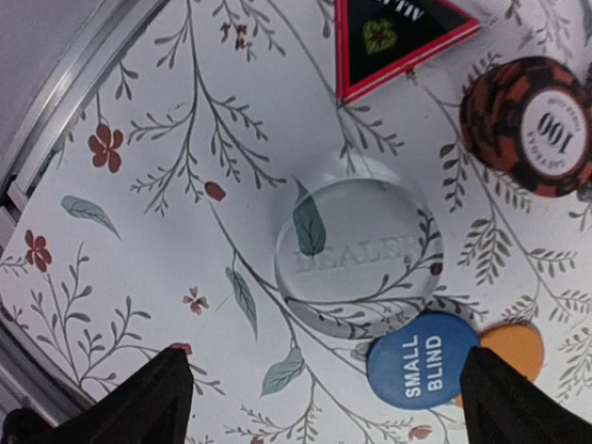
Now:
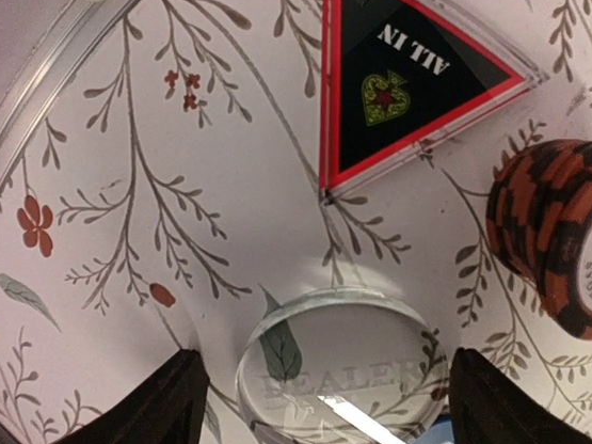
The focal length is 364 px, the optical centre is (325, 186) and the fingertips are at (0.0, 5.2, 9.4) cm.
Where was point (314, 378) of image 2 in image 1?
[336, 253]
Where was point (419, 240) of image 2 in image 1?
[410, 138]
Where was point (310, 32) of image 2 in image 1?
out of view
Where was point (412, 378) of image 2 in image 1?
[413, 252]
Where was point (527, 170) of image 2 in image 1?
[484, 80]
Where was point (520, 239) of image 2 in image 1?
[482, 126]
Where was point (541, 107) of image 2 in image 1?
[496, 43]
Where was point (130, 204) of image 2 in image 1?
[192, 120]
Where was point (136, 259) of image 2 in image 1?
[194, 164]
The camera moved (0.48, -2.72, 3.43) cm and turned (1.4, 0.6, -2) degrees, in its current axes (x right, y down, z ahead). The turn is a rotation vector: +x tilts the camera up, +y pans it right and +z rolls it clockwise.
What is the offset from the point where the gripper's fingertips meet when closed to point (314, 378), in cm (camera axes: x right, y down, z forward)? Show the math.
Match in image 1: (336, 253)
Lens distortion: too large to triangulate
Depth ≈ 9.6 cm
Right of the camera ≈ -0.3 cm
Down from the camera ≈ 5.6 cm
From the fingertips = (right, down, depth) - fingertips = (-0.3, 5.6, 9.6) - (0.0, 5.2, 9.4) = (-0.3, 0.4, 0.2) cm
Between the fingers? yes
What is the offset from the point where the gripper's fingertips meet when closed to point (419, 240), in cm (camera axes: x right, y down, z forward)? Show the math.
Match in image 1: (410, 138)
Lens distortion: small
With the camera's turn undone = (410, 138) rotated by (-1.4, -0.6, 2) degrees = (407, 150)
Disparity in y = 150 - 240 = -90 px
Pixels from centre = 150 - 186 = -36 px
Depth = (focal length * move down - pixels from centre * move ahead) / disparity = (364 * (-2.72) - (-36) * 3.43) / (-90) = (-990.08 - (-123.48)) / (-90) = -866.6 / (-90) = 9.6 cm
Right of the camera = (x - centre x) * depth / focal length = (419 - 325) * 9.6 / 364 = 2.5 cm
Down from the camera = (y - centre y) * depth / focal length = (240 - 186) * 9.6 / 364 = 1.4 cm
From the fingertips = (right, down, depth) - fingertips = (2.5, 1.4, 9.6) - (0.0, 5.2, 9.4) = (2.5, -3.8, 0.2) cm
Between the fingers? no
